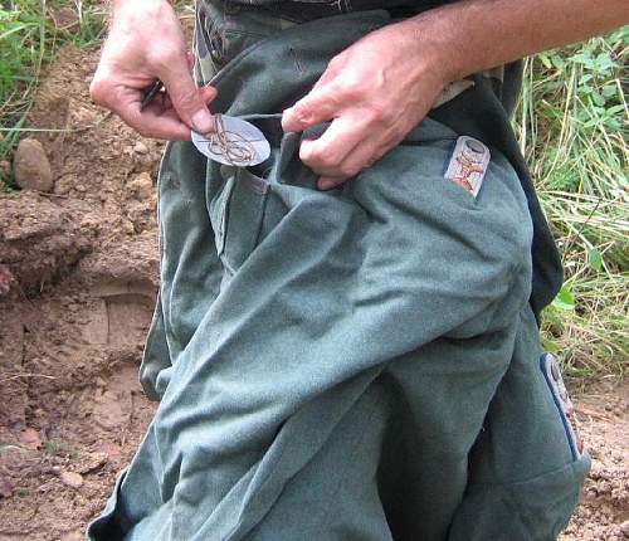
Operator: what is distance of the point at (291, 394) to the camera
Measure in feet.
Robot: The point at (291, 394) sits about 4.3 feet away.
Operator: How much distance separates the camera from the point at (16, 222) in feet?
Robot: Maybe 6.8 feet.
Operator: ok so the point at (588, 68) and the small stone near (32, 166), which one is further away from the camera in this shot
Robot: The point at (588, 68) is the more distant one.
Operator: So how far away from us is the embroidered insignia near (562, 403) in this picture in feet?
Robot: Maybe 4.9 feet.
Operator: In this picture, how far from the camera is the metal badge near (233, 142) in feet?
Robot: Close to 4.7 feet.
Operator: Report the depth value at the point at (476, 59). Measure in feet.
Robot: It's roughly 4.6 feet from the lens.
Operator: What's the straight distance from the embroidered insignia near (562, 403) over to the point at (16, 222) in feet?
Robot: Close to 2.8 feet.
